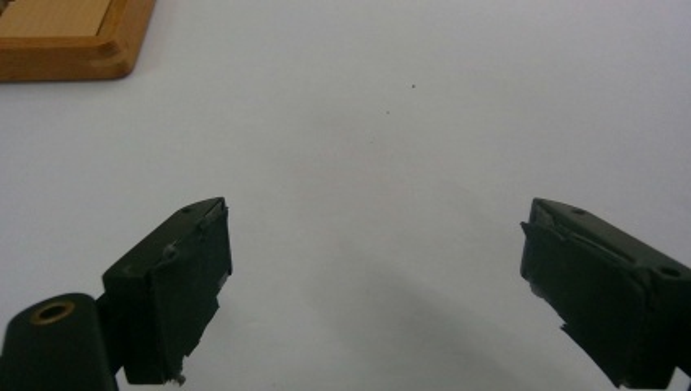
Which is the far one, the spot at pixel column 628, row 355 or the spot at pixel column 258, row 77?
spot at pixel column 258, row 77
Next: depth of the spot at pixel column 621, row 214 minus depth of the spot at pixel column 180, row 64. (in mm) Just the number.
-37
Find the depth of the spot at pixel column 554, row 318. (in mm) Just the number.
132
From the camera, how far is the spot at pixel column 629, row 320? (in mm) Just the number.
63
